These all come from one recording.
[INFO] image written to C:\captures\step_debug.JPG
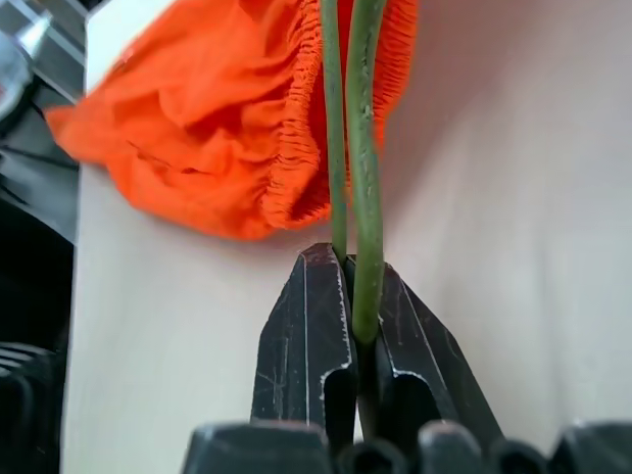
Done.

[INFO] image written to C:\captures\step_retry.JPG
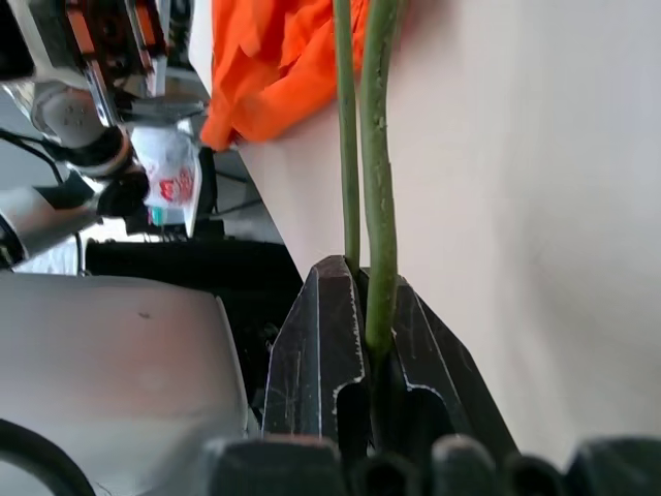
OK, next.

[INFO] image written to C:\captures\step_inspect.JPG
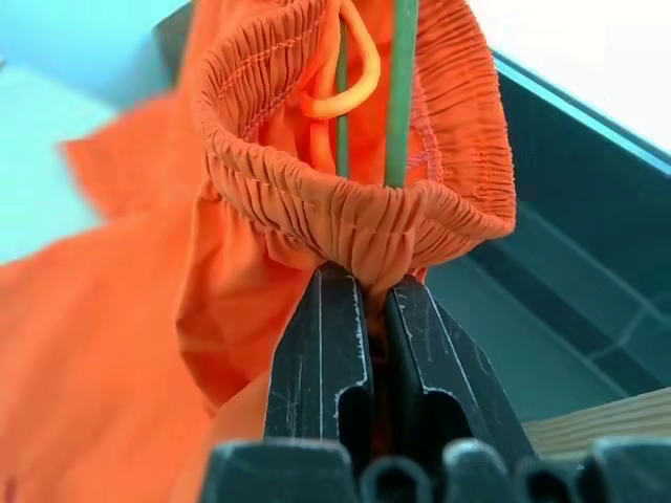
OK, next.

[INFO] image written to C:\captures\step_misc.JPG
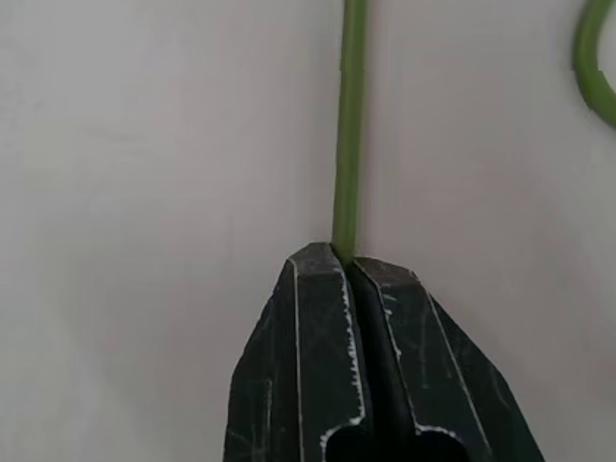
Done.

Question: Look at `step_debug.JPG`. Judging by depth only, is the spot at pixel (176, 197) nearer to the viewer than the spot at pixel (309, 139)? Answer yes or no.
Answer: no

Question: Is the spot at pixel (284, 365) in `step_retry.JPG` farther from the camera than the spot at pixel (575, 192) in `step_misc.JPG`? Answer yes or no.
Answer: no

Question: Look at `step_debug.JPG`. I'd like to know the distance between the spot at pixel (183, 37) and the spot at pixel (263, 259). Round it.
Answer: 8 inches

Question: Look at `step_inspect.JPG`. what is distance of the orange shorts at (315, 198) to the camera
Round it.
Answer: 3 inches

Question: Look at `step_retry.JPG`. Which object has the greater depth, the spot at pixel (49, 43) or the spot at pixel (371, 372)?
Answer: the spot at pixel (49, 43)

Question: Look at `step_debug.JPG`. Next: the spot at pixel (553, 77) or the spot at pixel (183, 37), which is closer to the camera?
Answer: the spot at pixel (553, 77)

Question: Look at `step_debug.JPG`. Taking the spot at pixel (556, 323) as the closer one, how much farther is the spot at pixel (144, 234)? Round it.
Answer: 5 inches

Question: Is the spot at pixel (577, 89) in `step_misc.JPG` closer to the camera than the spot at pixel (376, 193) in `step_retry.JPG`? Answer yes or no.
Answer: no

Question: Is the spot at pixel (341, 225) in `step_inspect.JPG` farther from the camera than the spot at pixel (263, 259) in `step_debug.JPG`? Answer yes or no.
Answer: no

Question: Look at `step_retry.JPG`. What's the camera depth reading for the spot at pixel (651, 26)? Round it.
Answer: 3 inches

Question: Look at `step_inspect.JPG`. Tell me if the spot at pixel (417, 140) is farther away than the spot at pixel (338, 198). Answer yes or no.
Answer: yes

